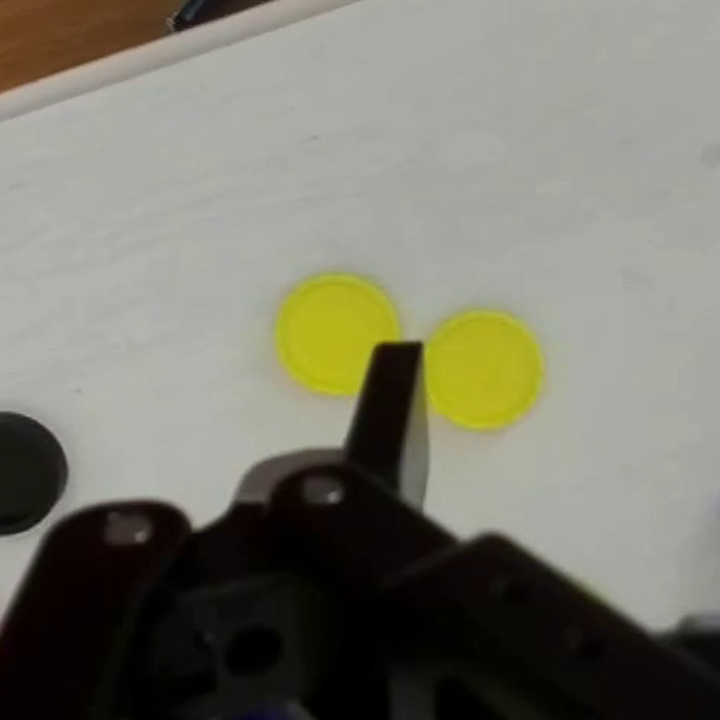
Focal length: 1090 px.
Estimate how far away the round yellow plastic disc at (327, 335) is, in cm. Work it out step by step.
Real size ≈ 3.2 cm
Edges: (295, 378), (370, 281)
Apparent size = √((370 − 295)² + (378 − 281)²) = 123 px
Distance from the camera = focal length × real size / apparent size = 1090 × 3.2 / 123 = 28.4 cm
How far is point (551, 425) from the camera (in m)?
0.290
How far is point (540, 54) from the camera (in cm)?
27.0
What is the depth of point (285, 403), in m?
0.285
